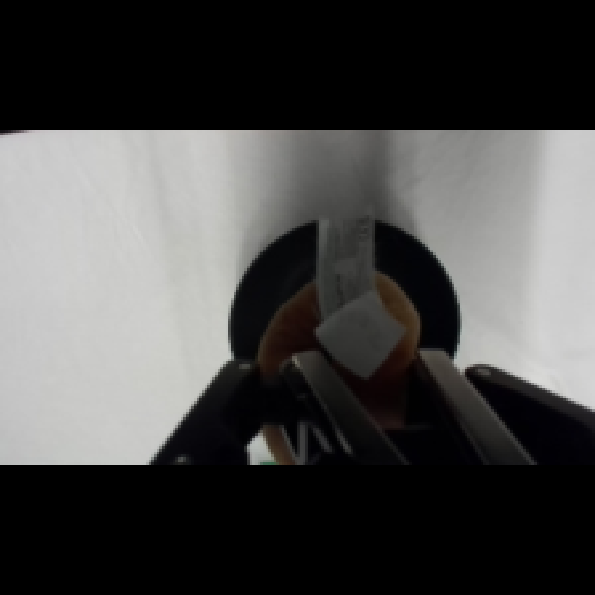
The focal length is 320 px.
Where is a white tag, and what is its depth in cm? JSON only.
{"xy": [362, 333], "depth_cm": 12.2}
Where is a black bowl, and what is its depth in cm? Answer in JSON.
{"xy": [288, 264], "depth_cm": 23.4}
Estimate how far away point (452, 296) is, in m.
0.230
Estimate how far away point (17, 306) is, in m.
0.310
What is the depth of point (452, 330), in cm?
23.8
